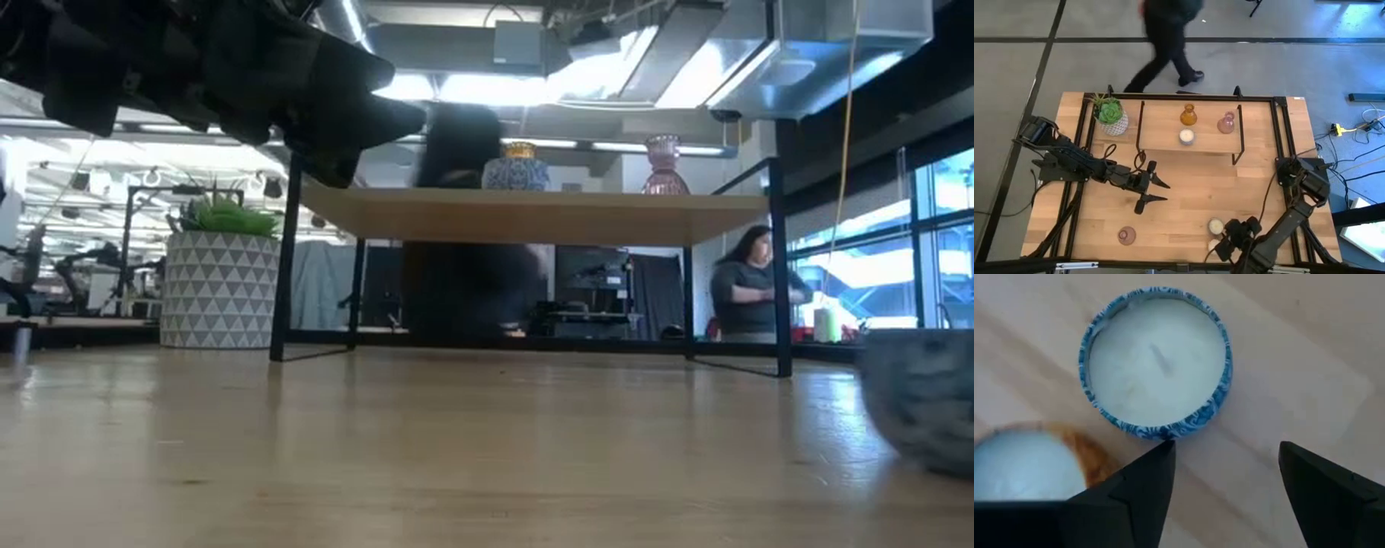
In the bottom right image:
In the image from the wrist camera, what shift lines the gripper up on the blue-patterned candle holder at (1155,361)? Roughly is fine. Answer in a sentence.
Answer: The end effector points straight at the blue-patterned candle holder at (1155,361) after shifting 0.03 m to the left and 0.04 m up.
